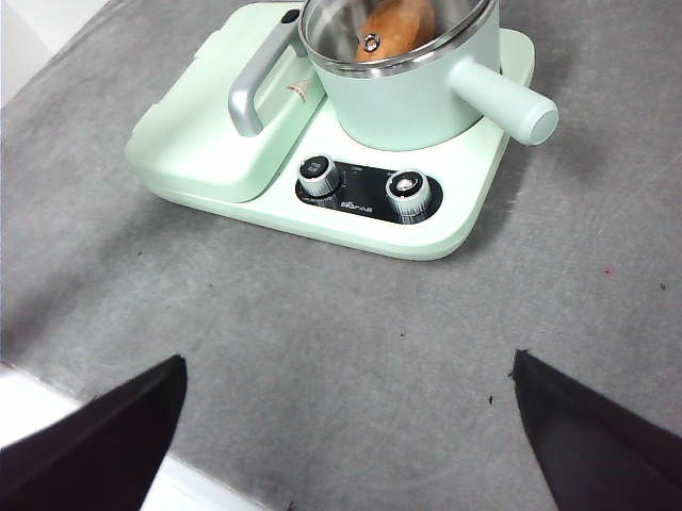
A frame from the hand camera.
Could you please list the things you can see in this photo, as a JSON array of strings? ["pale green two-part cooking appliance", "pale green pot with a side handle", "orange-brown object in the pot", "silver-grey handle", "two control knobs", "black control panel", "grey surface", "dark gripper fingers"]
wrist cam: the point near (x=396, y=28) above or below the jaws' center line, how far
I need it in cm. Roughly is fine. up 10 centimetres
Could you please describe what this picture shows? A pale green cooking appliance with two knobs, a flat section with a silver-grey handle and a pot holding an orange-brown object sits on a grey surface, with two dark gripper fingers in the foreground.
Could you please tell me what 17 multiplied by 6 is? It is 102.
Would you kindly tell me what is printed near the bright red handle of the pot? The pot's handle is pale green, not red.
